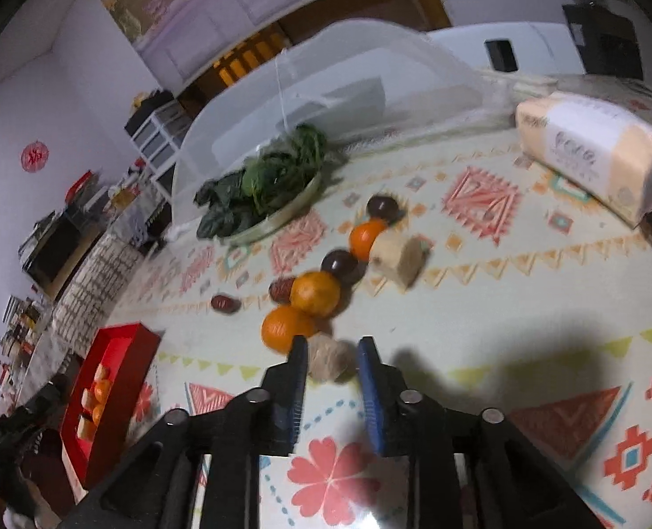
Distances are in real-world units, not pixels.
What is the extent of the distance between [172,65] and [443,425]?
1.834 meters

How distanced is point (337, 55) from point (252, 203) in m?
0.272

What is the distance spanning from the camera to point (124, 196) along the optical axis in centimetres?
129.6

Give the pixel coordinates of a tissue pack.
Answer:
(595, 149)

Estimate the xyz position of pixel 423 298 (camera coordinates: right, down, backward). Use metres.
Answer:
(0.061, 0.021, -0.162)

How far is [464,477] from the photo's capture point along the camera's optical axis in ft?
0.263

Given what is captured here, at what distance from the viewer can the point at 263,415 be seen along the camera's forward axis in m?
0.073

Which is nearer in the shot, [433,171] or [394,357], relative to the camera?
[394,357]

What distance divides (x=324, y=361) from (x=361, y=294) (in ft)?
0.207

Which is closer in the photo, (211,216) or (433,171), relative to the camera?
(433,171)

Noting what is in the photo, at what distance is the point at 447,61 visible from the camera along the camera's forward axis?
9.33 inches

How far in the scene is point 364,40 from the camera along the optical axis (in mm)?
292

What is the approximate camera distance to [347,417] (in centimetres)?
13.3

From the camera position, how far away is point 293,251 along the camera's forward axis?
0.267 meters

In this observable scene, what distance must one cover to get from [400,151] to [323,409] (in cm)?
29.8

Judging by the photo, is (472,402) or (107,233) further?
(107,233)

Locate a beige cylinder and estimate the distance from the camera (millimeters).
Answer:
[399,258], 155 millimeters

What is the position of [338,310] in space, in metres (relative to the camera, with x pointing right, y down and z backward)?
(0.009, 0.032, -0.189)

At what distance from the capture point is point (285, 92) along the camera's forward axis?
1.232 ft
